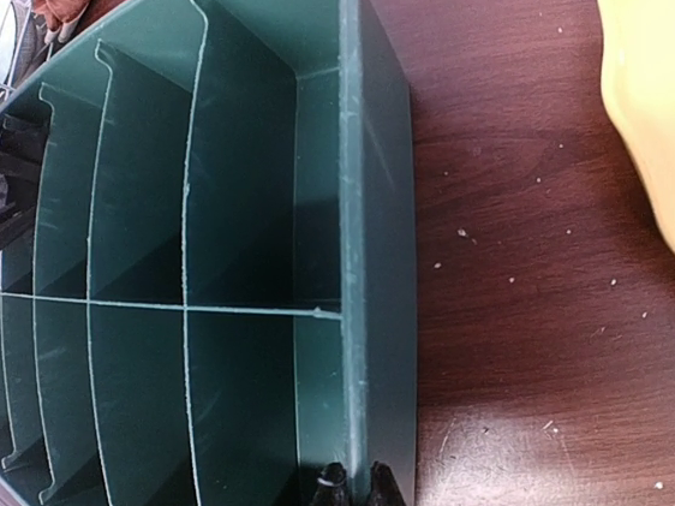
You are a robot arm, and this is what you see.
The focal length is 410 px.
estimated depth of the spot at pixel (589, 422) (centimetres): 12
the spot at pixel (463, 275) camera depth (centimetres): 15
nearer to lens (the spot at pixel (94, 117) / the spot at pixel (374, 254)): spot at pixel (374, 254)
